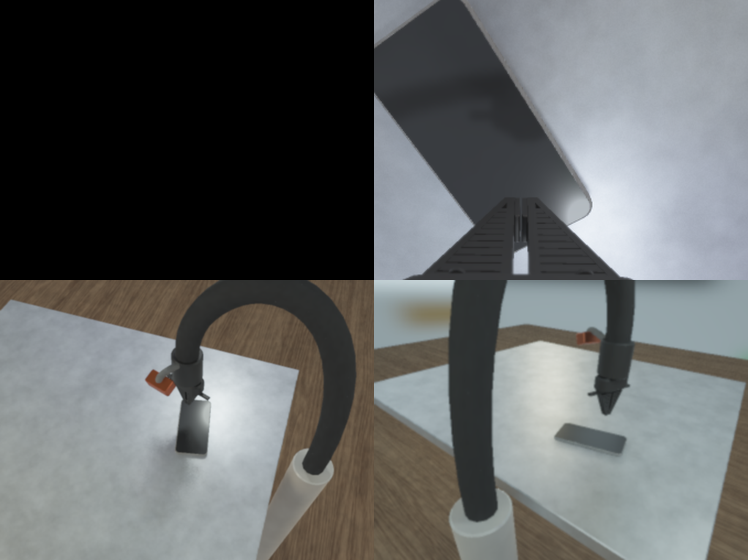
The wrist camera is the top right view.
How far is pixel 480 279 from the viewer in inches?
3.10

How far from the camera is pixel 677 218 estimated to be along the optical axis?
232mm

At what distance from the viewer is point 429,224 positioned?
0.220 m

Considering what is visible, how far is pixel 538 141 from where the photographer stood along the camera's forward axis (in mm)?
199

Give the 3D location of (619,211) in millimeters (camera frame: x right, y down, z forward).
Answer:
(38, 48, 228)

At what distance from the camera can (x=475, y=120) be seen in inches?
7.54

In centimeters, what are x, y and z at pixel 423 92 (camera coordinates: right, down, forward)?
(-8.0, -2.8, 18.4)

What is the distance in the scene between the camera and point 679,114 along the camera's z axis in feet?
0.686

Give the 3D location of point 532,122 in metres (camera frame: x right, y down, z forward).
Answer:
(-0.017, -0.010, 0.195)

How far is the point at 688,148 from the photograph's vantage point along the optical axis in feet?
0.711

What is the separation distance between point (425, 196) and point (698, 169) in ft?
0.583

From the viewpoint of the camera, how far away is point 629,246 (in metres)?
0.237

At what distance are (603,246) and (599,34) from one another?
140 mm

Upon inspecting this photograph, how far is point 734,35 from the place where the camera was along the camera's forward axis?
19.7cm
